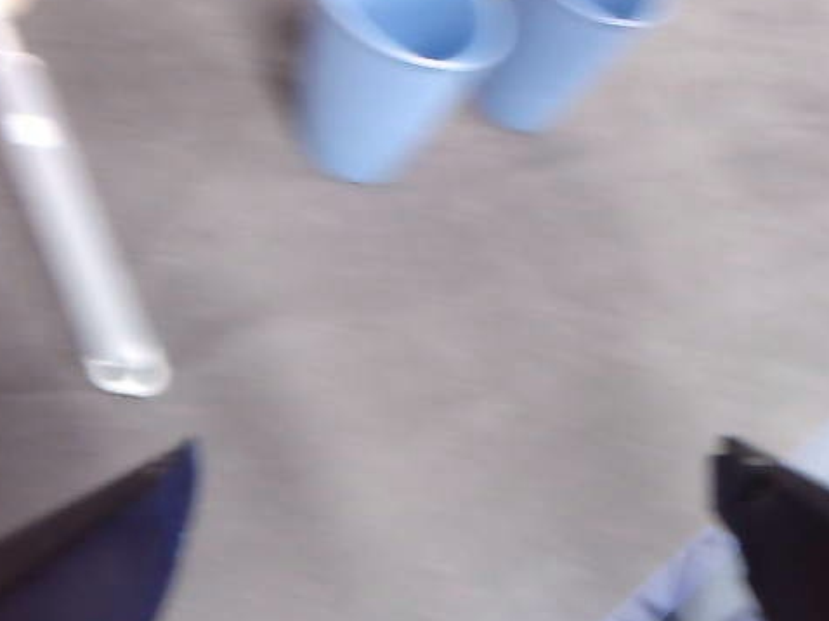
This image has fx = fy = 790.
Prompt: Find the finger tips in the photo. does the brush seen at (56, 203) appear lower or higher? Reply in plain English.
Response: In the photo, the brush seen at (56, 203) appears higher than the finger tips.

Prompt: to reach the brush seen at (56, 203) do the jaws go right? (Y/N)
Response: N

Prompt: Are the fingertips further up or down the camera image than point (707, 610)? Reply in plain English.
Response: In the camera image, the fingertips appear further up.

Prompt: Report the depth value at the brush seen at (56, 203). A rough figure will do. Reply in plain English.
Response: The distance from the camera to the brush seen at (56, 203) is 34 cm.

